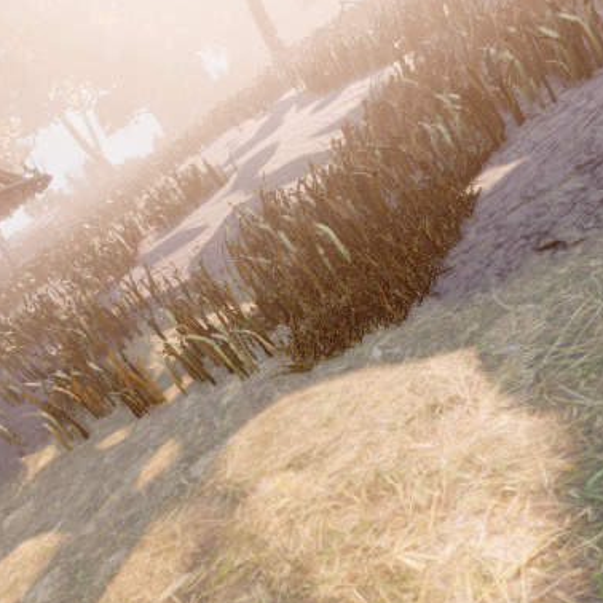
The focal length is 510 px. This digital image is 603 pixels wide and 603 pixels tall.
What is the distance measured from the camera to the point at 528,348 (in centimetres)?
385

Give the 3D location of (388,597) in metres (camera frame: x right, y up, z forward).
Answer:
(0.46, -1.57, 2.62)

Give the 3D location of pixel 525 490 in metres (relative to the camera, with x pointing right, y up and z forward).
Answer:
(1.16, -1.01, 2.77)

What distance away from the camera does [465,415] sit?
3.60m

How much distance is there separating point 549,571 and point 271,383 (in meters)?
4.18

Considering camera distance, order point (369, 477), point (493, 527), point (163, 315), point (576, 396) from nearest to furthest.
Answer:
point (493, 527)
point (576, 396)
point (369, 477)
point (163, 315)

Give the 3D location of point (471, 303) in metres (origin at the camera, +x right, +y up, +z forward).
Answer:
(1.49, -0.06, 4.94)

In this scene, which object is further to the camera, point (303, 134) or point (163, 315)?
point (303, 134)

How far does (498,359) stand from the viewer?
155 inches

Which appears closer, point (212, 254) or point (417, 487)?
point (417, 487)

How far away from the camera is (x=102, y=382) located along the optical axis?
10.6 m

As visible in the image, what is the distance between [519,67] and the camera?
389 inches

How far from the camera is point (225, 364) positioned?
742 centimetres

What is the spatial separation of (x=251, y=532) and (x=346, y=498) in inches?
34.3

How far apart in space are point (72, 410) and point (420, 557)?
9.36 meters

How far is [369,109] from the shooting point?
586 inches

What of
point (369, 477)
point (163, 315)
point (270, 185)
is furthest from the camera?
point (270, 185)

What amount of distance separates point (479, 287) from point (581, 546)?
3045mm

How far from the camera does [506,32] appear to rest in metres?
12.2

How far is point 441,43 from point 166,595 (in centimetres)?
1667

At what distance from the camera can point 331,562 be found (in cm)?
306

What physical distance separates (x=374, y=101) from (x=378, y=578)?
1547 cm

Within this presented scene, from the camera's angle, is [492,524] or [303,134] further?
[303,134]
